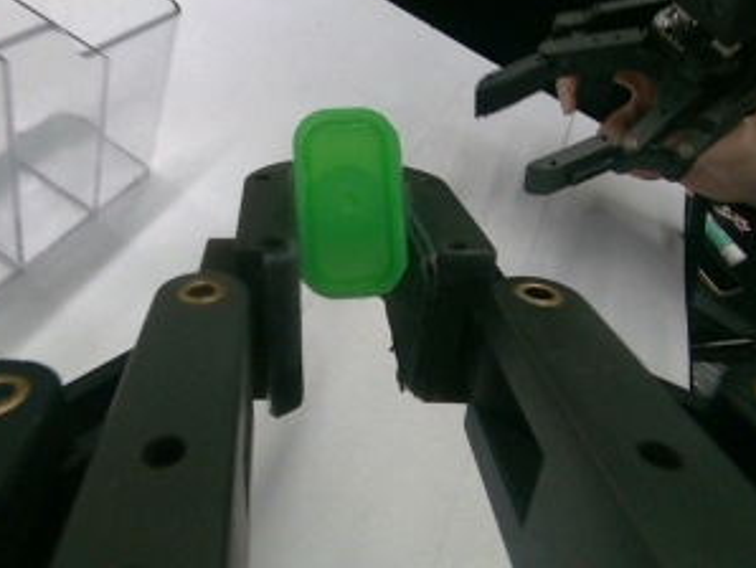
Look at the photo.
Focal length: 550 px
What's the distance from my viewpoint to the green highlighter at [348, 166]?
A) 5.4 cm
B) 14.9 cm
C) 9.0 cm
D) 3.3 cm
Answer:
C
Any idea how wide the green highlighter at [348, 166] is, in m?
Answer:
0.018 m.
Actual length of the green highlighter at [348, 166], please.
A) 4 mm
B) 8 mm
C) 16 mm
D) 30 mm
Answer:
D
